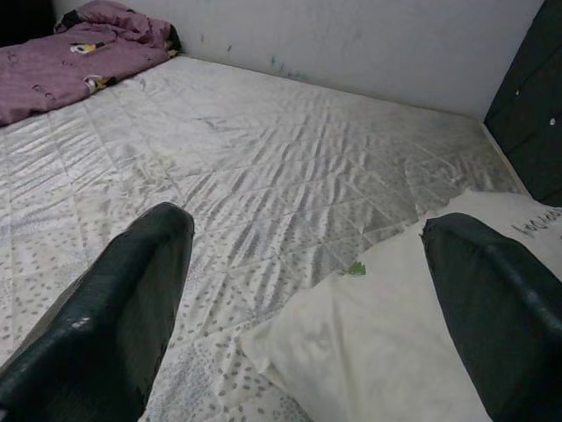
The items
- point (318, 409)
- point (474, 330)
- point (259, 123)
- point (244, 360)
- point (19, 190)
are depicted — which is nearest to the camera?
point (474, 330)

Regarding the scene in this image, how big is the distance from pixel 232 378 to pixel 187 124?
28.56 inches

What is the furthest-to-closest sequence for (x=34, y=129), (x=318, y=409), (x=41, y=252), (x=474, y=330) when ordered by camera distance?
1. (x=34, y=129)
2. (x=41, y=252)
3. (x=318, y=409)
4. (x=474, y=330)

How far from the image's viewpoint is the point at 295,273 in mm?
602

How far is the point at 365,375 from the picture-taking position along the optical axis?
1.159 ft

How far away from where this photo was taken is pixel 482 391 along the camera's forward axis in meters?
0.077

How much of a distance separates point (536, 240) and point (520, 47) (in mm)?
1007

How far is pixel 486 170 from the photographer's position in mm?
1025

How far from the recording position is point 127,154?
0.824m

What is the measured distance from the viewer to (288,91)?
51.71 inches

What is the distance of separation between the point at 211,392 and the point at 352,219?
43.9cm

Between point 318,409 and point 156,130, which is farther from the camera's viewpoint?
point 156,130

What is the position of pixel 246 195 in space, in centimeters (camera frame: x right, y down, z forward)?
(-7.5, -2.4, 75.9)

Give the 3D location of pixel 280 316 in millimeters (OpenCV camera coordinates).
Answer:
(-2, 141, 466)

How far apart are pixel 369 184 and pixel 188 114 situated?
21.67 inches

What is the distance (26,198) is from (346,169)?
68.8cm

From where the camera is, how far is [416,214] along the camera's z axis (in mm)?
798

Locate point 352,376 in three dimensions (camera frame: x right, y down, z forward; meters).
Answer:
(0.071, 0.169, 0.359)

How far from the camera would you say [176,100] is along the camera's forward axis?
3.630 ft

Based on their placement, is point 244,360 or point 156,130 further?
point 156,130

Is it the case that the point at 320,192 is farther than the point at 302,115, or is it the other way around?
the point at 302,115

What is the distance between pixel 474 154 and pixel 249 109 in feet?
2.312

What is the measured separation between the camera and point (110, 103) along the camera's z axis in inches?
40.64
